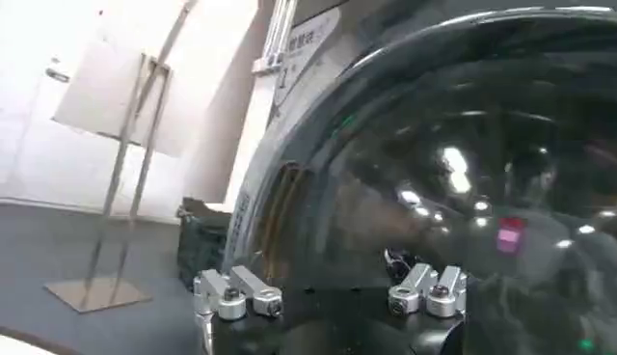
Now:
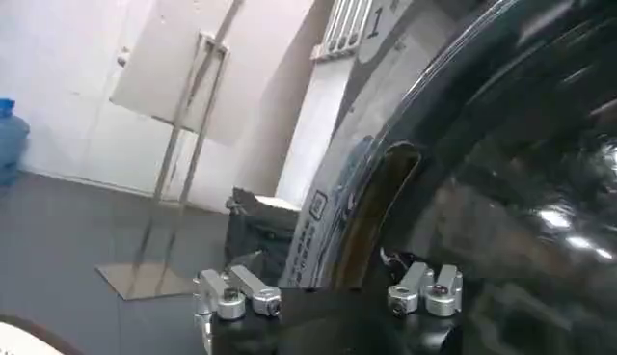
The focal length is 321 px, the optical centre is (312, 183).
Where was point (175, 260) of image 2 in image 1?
[128, 273]
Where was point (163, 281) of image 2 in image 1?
[117, 291]
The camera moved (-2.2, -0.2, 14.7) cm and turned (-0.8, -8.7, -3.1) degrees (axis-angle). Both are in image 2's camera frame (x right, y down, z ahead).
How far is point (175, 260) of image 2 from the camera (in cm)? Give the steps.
In image 1: (128, 273)
Lens distortion: small
Without the rotation = (128, 273) rotated by (0.8, 8.7, 3.1) degrees = (184, 254)
Disparity in x = 184 - 175 = 9 px, too small to triangulate
Depth ≈ 154.6 cm
